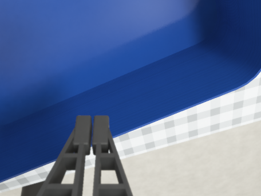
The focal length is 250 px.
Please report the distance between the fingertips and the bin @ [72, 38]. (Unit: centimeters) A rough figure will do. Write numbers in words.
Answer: Twelve centimetres
